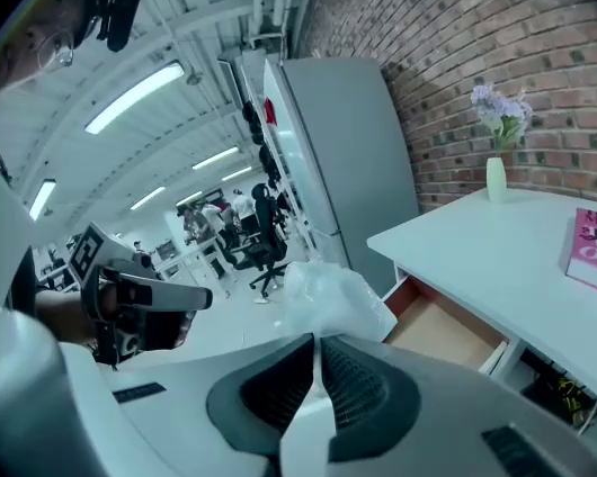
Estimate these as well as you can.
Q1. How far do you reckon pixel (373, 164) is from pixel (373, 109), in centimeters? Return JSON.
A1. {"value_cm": 29.4}

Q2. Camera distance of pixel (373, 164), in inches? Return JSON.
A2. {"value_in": 29.7}

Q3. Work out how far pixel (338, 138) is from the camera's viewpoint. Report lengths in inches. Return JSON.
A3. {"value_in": 27.6}

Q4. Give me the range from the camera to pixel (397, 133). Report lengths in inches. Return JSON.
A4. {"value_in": 29.1}

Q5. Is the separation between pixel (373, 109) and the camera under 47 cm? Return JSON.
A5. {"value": false}

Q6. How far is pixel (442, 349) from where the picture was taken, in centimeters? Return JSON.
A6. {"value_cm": 28.7}

